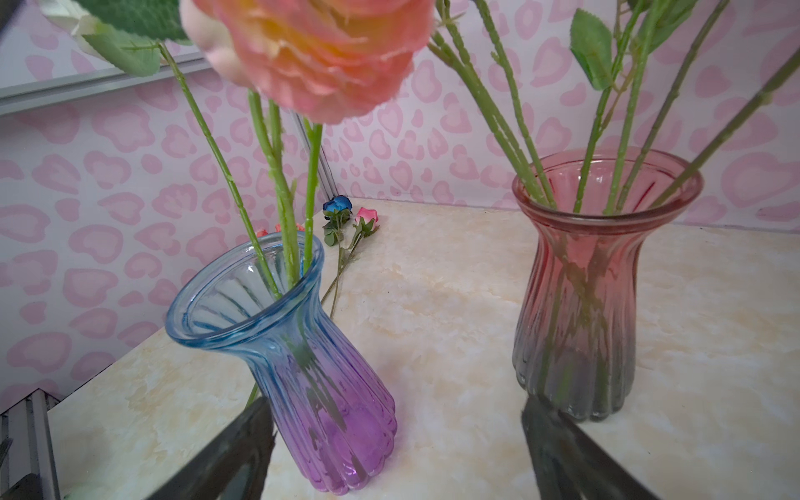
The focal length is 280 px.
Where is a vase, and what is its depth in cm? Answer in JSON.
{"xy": [331, 401], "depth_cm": 21.6}
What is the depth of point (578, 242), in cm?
17.1
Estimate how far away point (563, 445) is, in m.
0.073
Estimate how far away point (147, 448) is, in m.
0.357
